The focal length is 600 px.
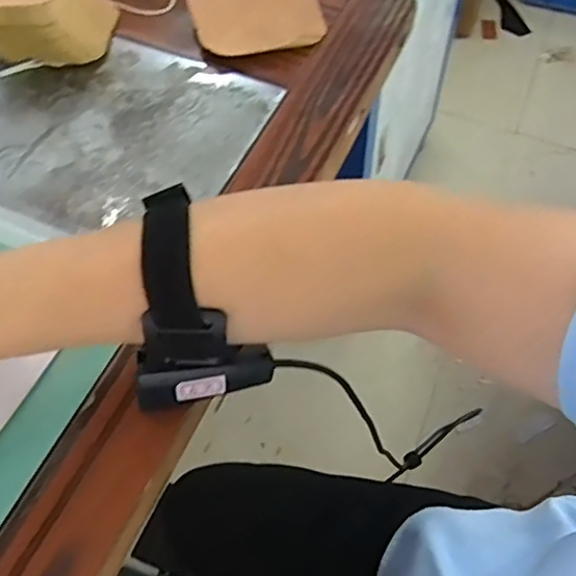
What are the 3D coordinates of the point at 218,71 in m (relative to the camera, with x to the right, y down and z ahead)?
(-0.052, -0.164, 0.461)

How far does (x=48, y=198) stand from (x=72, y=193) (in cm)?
1.5

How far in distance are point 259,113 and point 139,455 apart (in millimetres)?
248

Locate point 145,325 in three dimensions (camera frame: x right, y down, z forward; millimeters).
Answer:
(-61, 16, 264)

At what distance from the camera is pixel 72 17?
0.446 metres

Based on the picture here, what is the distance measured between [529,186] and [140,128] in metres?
1.203

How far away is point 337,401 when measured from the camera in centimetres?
106.5

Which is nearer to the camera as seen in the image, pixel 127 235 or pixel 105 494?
pixel 127 235

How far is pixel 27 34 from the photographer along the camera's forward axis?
17.13 inches

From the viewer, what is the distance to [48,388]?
0.342 meters

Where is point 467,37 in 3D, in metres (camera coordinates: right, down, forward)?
(0.500, -0.696, 1.641)

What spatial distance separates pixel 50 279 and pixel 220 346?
0.076 meters

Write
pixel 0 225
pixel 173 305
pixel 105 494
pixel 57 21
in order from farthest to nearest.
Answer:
pixel 57 21 → pixel 0 225 → pixel 105 494 → pixel 173 305

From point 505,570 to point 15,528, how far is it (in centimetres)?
34.2

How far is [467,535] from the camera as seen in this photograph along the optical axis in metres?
0.493

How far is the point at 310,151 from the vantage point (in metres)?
0.424

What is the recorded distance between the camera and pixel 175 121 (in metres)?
0.437

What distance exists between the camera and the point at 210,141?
1.395 ft

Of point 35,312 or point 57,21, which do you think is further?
point 57,21

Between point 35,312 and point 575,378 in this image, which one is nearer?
point 575,378

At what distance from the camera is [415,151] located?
1286 mm

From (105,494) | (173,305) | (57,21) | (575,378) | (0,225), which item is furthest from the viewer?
(57,21)

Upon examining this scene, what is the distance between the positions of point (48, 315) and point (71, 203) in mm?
162
